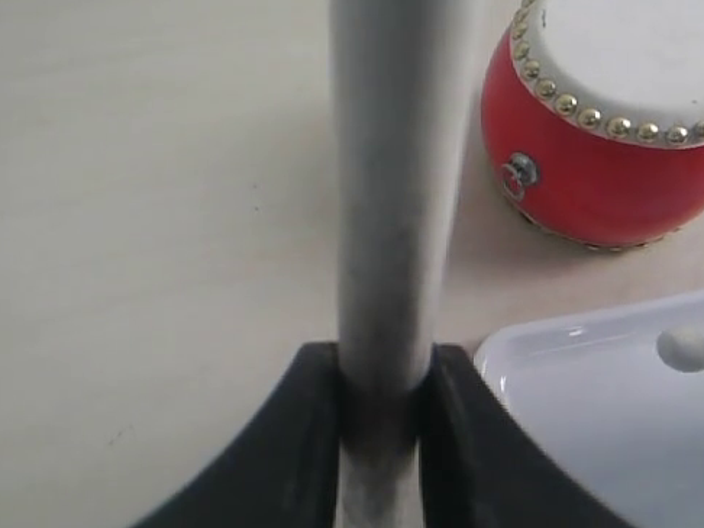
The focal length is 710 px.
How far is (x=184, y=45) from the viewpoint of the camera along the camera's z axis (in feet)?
1.645

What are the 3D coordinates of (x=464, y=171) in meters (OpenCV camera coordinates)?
(0.069, -0.057, 0.435)

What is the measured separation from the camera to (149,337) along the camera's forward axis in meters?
0.382

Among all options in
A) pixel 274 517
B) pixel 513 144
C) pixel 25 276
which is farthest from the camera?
pixel 25 276

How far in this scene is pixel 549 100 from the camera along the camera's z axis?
1.086ft

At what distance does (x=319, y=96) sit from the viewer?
18.55 inches

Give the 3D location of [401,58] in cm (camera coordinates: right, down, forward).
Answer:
(0.5, -1.9, 6.3)

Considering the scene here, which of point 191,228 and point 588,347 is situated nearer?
point 588,347

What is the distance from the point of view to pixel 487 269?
0.397 meters

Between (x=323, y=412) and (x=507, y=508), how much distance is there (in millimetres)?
29

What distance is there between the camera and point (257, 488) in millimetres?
77

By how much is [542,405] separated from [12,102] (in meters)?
0.381

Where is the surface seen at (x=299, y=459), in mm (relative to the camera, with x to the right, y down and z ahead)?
(-6, 22, 83)

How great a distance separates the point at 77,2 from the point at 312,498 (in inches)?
21.17

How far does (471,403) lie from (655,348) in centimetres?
30.7

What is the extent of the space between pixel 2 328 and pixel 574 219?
0.997 ft

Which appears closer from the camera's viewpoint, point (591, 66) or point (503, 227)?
point (591, 66)

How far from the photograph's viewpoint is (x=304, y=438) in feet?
0.286

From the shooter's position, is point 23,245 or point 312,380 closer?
point 312,380

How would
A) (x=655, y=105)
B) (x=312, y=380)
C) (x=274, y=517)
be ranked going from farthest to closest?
(x=655, y=105)
(x=312, y=380)
(x=274, y=517)

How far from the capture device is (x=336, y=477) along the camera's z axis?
0.109m

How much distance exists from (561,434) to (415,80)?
31.2cm

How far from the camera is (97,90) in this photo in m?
0.479
